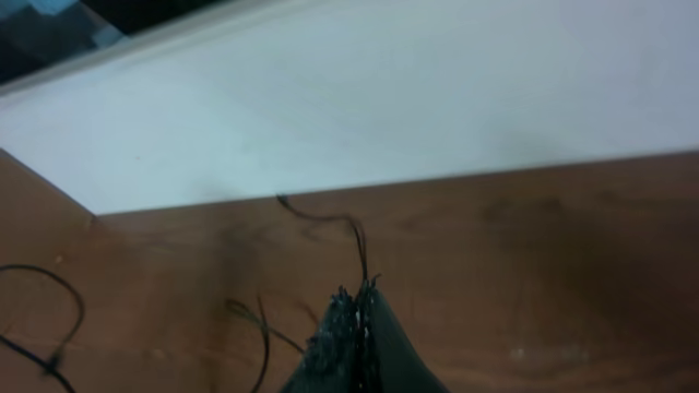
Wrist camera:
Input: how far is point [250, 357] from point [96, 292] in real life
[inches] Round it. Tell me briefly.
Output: Around 19 inches, point to point.
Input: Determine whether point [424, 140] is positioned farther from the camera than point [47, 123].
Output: no
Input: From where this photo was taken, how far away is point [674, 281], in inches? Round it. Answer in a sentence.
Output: That's 17 inches.
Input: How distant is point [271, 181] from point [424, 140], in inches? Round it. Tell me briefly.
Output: About 13 inches apart.
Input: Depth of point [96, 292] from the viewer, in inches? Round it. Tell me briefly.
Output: Maybe 31 inches.
